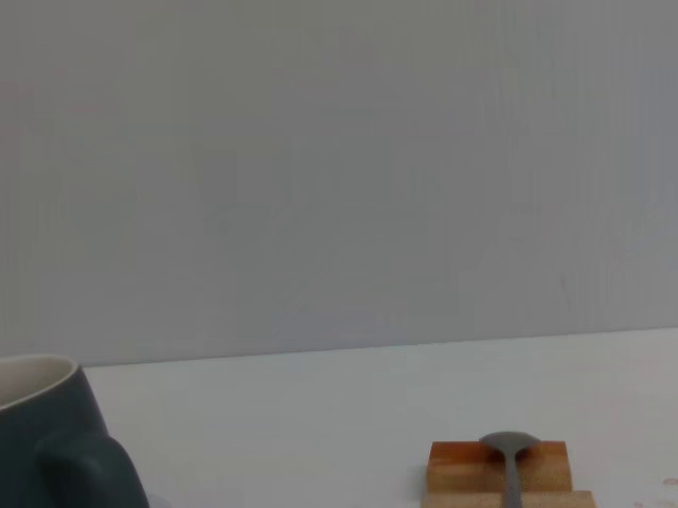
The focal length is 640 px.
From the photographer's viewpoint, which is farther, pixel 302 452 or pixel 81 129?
pixel 81 129

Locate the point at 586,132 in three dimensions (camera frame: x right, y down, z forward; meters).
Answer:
(0.171, -0.088, 0.462)

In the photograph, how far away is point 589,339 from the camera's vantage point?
48.9 centimetres

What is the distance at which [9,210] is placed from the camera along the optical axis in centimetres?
53.2

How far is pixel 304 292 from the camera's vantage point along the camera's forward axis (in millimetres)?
519

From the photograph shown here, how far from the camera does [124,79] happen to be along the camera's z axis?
19.06 inches

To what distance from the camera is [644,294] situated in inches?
19.29

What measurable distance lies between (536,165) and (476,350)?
14.6 cm

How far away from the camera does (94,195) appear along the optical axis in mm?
515

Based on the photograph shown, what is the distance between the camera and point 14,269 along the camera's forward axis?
1.806 feet

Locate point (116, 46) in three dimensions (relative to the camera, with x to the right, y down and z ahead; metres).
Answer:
(-0.170, -0.155, 0.478)

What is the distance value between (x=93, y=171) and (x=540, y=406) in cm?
37.3

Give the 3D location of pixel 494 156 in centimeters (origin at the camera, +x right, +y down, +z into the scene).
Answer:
(10.9, -7.3, 47.2)

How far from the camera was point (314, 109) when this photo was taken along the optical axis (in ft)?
1.56

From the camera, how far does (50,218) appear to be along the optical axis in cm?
52.7

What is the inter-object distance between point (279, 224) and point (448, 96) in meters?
0.16

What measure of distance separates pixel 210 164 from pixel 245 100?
2.25 inches

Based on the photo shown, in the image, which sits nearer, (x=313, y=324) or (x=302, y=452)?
(x=302, y=452)

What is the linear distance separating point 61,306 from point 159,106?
0.20 m

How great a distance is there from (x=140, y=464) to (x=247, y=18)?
306mm
